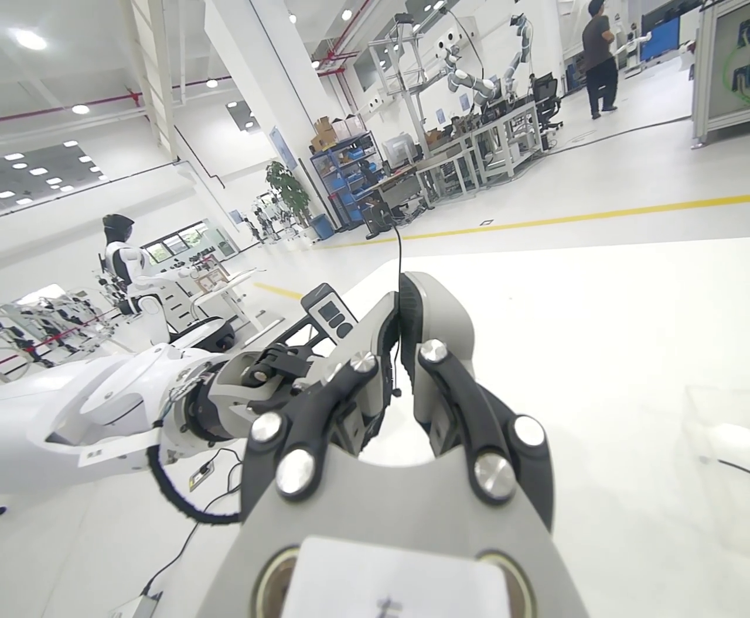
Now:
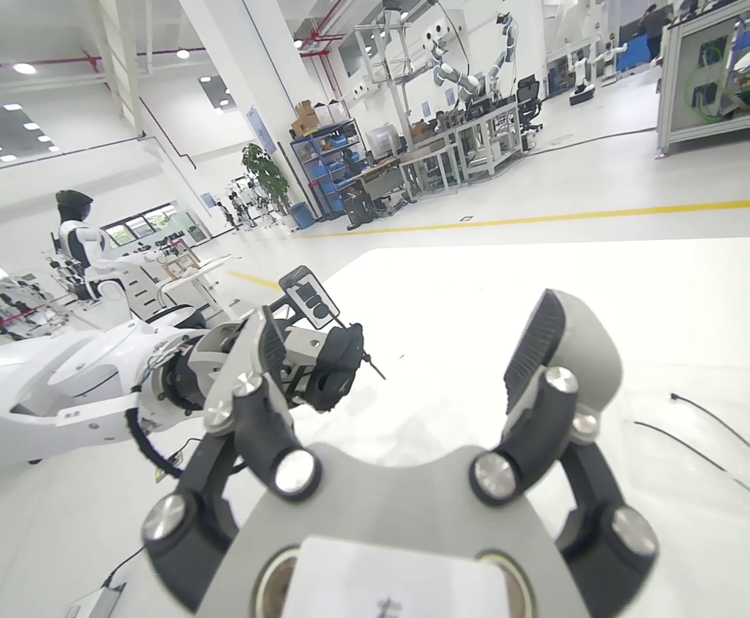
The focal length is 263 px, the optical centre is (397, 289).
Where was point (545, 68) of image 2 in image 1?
[563, 65]
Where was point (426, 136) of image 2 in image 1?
[442, 142]
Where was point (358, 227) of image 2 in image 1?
[377, 236]
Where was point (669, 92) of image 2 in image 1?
[704, 77]
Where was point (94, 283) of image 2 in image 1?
[135, 299]
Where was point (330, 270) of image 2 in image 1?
[350, 281]
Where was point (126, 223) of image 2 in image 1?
[164, 242]
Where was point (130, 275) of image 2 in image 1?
[166, 290]
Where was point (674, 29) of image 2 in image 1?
[707, 11]
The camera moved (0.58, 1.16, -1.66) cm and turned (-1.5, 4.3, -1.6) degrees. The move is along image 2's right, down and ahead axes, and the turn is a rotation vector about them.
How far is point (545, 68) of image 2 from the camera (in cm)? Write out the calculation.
Match in image 1: (563, 65)
Lens distortion: small
With the camera's turn undone = (563, 65) rotated by (1.5, -4.3, 1.6) degrees = (546, 68)
Shift in x = 546 - 545 = 1 px, too small to triangulate
Estimated depth ≈ 491.6 cm
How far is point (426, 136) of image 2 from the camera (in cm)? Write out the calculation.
Match in image 1: (442, 142)
Lens distortion: small
With the camera's turn undone = (442, 142) rotated by (1.5, -4.3, 1.6) degrees = (427, 136)
Shift in x = 427 - 426 = 1 px, too small to triangulate
Estimated depth ≈ 400.2 cm
